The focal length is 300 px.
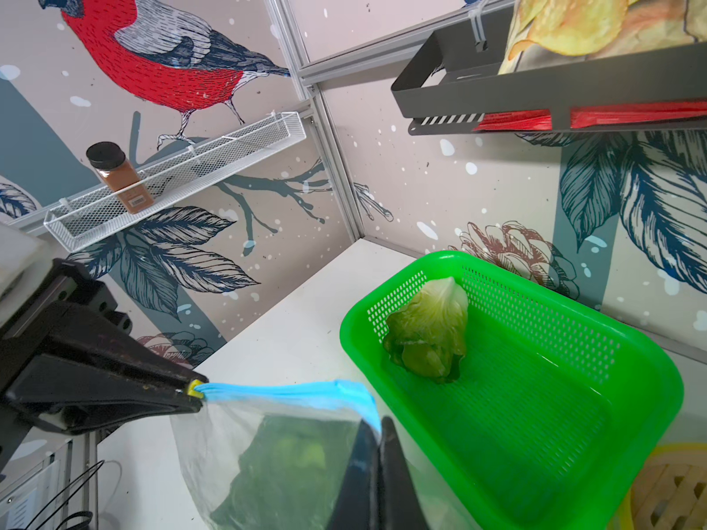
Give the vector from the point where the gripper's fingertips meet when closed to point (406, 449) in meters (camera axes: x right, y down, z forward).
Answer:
(0.068, 0.188, 0.314)

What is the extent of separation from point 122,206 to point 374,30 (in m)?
0.53

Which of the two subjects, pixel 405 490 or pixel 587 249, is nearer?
pixel 405 490

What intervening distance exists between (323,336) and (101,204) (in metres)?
0.44

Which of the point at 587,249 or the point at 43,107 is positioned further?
the point at 43,107

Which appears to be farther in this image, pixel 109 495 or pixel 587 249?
pixel 109 495

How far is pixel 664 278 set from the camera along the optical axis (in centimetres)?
39.5

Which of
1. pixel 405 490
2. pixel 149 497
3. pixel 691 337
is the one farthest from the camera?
pixel 149 497

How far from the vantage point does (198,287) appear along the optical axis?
2.348ft

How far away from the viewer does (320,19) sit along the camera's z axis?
1.991ft

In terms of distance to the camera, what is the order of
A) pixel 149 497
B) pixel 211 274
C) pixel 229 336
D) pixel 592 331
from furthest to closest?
pixel 229 336 → pixel 211 274 → pixel 149 497 → pixel 592 331

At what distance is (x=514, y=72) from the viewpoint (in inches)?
9.85

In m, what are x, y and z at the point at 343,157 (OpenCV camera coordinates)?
(-0.025, -0.273, 0.815)

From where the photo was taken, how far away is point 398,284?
1.756 ft

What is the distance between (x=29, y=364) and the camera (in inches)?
6.23

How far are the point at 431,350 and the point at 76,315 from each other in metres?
0.38

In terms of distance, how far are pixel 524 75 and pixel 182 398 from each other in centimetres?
34.1

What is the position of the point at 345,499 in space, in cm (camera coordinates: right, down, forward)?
(-0.2, 4.7, 6.4)

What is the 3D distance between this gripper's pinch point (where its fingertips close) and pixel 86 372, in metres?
0.16

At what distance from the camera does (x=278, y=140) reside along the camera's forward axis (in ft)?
2.21

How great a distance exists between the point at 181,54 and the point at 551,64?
2.089 ft

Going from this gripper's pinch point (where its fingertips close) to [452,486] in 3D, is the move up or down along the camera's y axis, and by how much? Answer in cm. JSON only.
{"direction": "down", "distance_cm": 14.9}

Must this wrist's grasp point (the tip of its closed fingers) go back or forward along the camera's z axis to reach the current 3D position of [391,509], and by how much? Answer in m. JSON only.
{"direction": "back", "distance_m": 0.034}

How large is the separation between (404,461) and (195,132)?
71.5 centimetres

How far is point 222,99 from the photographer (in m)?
0.64

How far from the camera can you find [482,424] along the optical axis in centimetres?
39.5

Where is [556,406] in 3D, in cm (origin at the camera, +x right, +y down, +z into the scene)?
(27.0, 17.5, 37.8)
